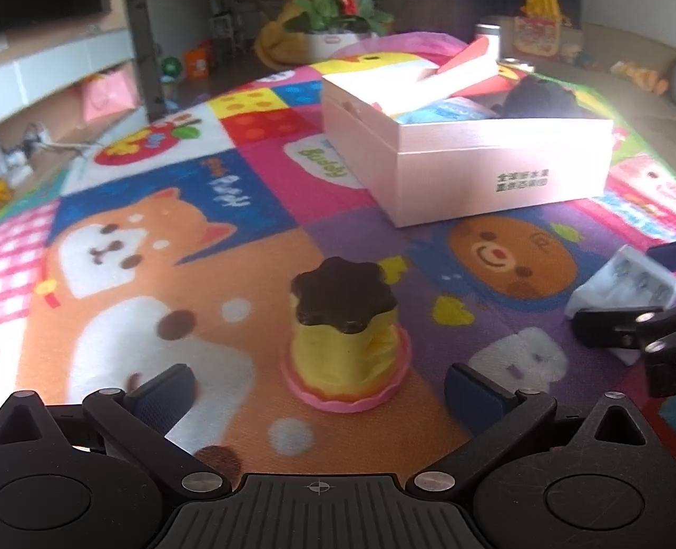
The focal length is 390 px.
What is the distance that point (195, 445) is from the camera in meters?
0.139

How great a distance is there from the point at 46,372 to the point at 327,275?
6.37 inches

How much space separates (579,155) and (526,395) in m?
0.239

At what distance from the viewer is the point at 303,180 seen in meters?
0.316

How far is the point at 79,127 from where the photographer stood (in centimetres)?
171.3

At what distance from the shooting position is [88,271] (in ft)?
0.768

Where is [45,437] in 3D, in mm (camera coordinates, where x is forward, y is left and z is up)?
(61, 61, -35)

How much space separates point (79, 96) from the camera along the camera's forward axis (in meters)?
1.718

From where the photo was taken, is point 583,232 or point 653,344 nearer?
point 653,344

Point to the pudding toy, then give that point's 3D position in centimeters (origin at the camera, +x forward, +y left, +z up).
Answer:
(343, 341), at (13.5, -0.2, -2.3)

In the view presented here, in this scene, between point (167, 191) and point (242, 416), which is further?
point (167, 191)

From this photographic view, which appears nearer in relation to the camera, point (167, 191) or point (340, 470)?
point (340, 470)

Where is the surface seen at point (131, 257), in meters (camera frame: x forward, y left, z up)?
(0.244, 0.141, 0.012)

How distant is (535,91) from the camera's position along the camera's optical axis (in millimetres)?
260

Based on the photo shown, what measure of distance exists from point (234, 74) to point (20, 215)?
12.452 feet

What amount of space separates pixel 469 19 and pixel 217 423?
98.56 inches

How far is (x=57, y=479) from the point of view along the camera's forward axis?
0.049m

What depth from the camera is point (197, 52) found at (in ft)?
12.279
